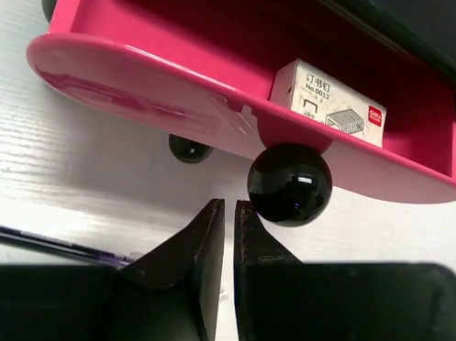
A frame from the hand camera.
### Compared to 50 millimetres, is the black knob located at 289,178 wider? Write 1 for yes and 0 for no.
0

